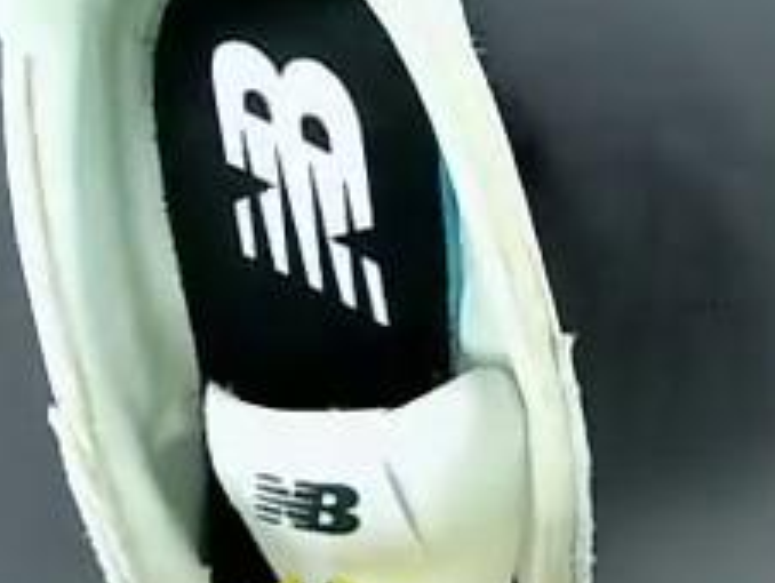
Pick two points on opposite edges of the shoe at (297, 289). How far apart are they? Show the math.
Physical size ≈ 7.9 cm
Endpoints: (43, 339), (538, 243)
Size in pixels = √((538 - 43)² + (339 - 243)²) = 504 px
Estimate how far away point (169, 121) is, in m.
0.138
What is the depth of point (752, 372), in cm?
18.4
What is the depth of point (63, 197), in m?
0.108
